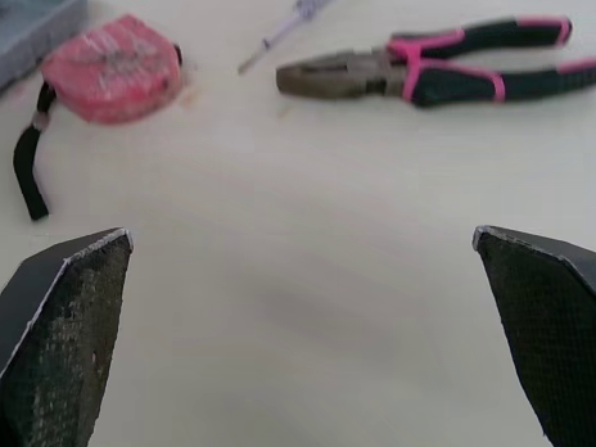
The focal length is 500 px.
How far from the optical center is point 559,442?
78 mm

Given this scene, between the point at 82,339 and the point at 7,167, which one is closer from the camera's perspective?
the point at 82,339

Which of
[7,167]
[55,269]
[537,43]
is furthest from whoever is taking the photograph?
[537,43]

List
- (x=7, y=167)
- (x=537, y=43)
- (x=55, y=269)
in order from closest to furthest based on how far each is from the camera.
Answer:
(x=55, y=269), (x=7, y=167), (x=537, y=43)

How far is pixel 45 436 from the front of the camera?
0.060m

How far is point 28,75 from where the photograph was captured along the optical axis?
0.243 m

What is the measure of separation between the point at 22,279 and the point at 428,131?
0.636ft

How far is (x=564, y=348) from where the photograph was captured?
2.99 inches

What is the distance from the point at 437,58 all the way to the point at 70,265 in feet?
0.713

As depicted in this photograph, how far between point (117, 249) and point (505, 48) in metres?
0.233

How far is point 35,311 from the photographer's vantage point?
6.0 cm

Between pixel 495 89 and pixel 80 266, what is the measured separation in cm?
20.6

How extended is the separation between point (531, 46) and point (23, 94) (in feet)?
0.846

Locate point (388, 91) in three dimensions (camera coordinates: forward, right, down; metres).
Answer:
(0.233, 0.042, -0.061)

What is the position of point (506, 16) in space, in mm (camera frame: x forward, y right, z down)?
(296, 122, -121)

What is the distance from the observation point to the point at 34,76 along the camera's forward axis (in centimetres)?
24.4

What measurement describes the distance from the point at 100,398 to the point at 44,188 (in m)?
0.149

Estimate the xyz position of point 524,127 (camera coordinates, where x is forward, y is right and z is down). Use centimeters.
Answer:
(23.0, 10.2, -4.3)

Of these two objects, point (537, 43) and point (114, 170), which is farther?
point (537, 43)

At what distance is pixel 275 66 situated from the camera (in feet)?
0.851

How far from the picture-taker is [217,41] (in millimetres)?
274

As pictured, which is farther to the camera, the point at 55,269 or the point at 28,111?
the point at 28,111

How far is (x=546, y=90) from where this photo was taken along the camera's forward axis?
0.751 ft
